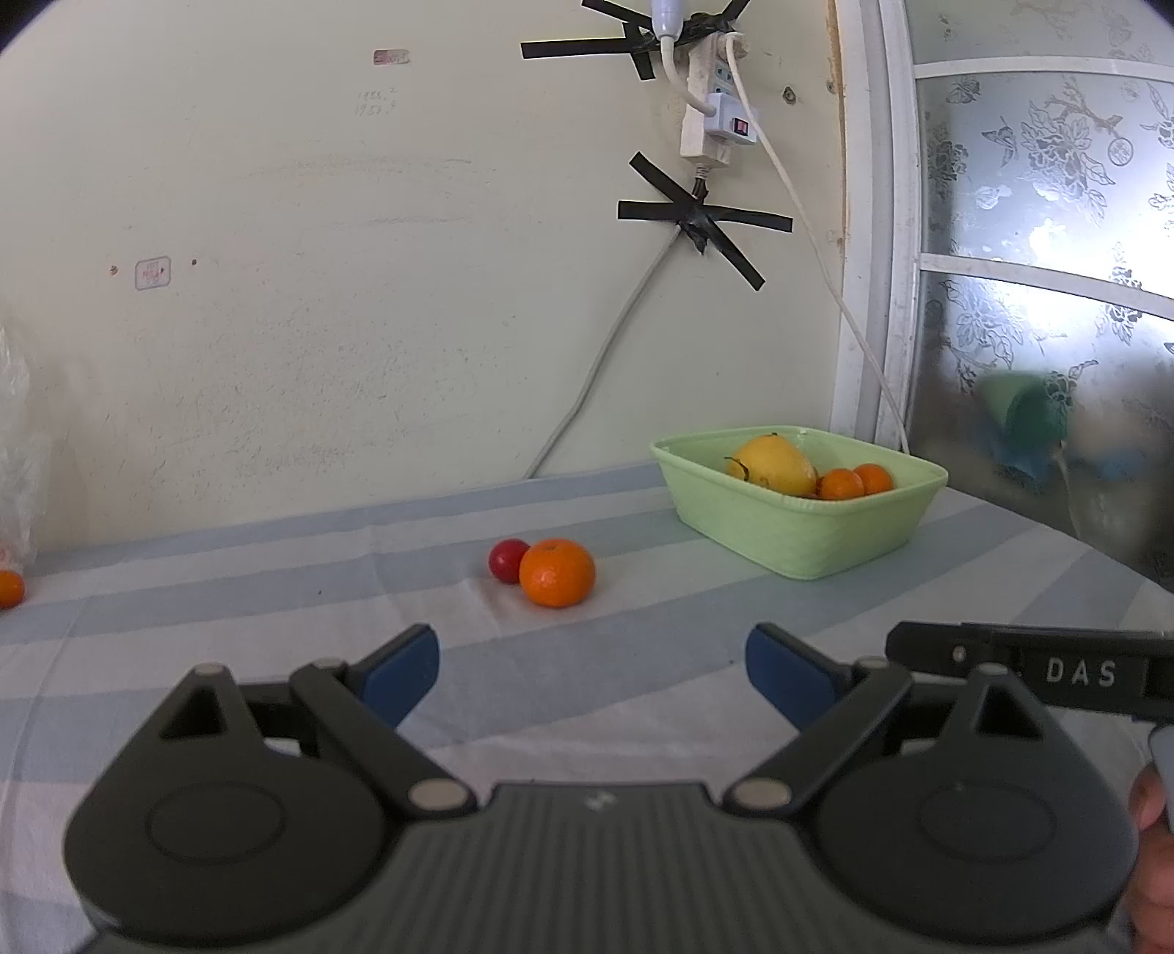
Set the gripper width for the orange seen at (x=556, y=574): how wide is it?
Options: 0.073 m | 0.020 m | 0.139 m | 0.038 m
Answer:
0.038 m
How long would a straight line from the pale green basket seen at (x=800, y=538) to the red fruit seen at (x=507, y=555) be?
Options: 0.158 m | 0.035 m | 0.074 m | 0.016 m
Answer:
0.158 m
